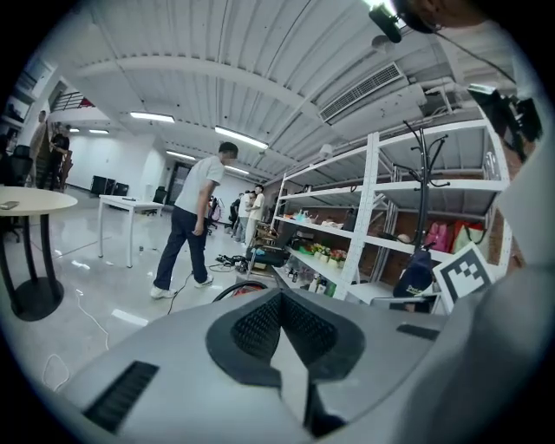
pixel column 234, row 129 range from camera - 2.8 metres
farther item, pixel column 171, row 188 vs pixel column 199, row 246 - pixel column 171, row 188
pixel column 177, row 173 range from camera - 5.1 metres
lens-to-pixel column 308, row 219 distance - 1.9 metres
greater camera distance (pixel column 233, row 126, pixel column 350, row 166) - pixel column 233, row 126
